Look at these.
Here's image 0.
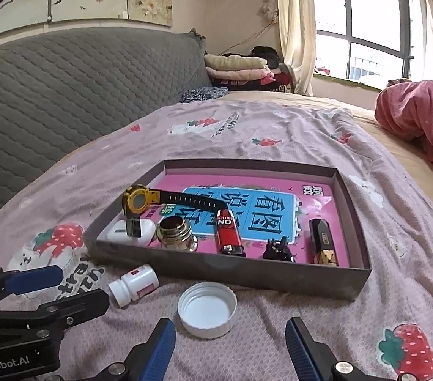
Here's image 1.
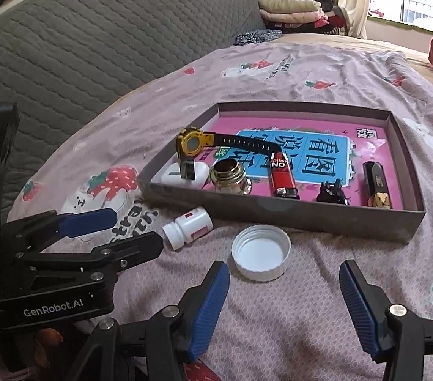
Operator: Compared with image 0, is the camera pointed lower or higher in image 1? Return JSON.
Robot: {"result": "lower"}
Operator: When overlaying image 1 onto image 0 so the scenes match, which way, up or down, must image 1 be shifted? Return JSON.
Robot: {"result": "down"}
